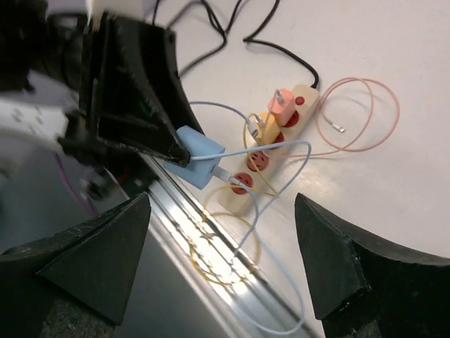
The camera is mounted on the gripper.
1. If the gripper needs to retreat from the yellow plug @ (272, 129), does it go left or right from the camera's viewpoint?
left
2. If I drag the blue charger plug @ (197, 174) straight away from the yellow plug @ (272, 129), which way does it move in the image, left or right?
left
3. Assuming identical actual sizes, which would cover more pixels: the blue charger plug @ (197, 174) or the yellow plug @ (272, 129)?
the blue charger plug
